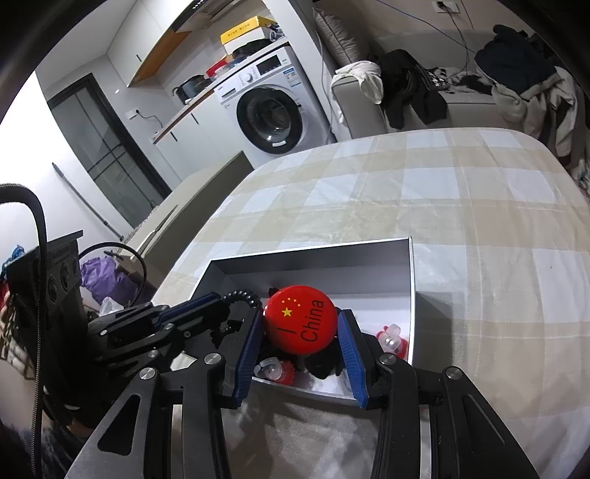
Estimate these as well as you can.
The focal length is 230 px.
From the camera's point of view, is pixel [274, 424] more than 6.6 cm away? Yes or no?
Yes
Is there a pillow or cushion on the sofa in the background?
Yes, a grey one
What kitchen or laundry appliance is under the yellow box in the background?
Washer
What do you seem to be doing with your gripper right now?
Moving an item at the box
